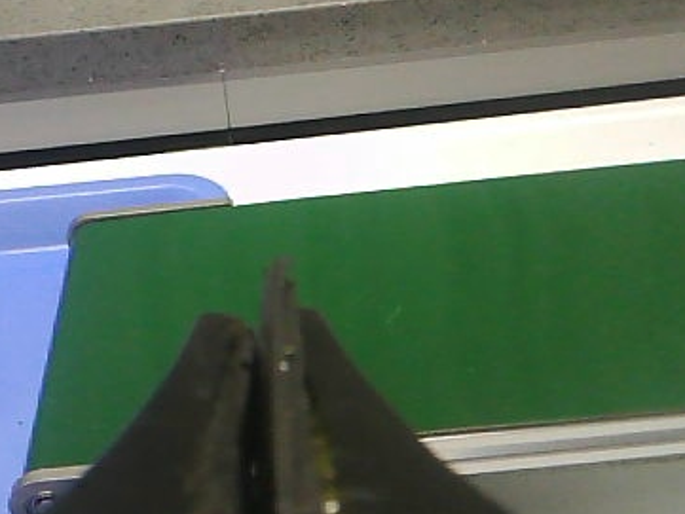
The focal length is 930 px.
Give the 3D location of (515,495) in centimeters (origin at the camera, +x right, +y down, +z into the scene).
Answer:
(7.0, 9.7, 40.7)

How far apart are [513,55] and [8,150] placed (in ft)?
1.135

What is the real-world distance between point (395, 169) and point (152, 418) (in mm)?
522

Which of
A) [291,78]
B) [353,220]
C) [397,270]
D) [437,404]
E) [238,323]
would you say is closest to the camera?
[238,323]

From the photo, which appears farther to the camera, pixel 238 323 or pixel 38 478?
pixel 38 478

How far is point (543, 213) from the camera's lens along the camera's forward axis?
0.435m

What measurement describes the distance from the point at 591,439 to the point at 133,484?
0.965ft

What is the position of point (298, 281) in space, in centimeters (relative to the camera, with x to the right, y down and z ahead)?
(-1.9, 1.1, 40.6)

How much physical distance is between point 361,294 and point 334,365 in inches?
11.68

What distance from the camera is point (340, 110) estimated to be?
2.083ft

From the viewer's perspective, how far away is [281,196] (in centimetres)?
58.0

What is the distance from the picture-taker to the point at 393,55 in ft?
2.005

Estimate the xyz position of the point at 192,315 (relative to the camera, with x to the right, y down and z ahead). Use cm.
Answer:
(-6.3, 2.5, 39.3)

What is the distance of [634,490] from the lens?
406 mm

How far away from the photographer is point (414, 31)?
60.1 cm

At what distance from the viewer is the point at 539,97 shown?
649mm

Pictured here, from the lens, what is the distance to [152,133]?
2.054ft

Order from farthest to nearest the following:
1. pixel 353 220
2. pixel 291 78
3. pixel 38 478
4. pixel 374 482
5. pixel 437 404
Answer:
pixel 291 78, pixel 353 220, pixel 437 404, pixel 38 478, pixel 374 482

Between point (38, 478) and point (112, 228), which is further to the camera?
point (112, 228)

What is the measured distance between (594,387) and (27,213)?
1.086 ft

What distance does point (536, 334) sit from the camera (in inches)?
14.73

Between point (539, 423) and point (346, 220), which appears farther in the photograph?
point (346, 220)
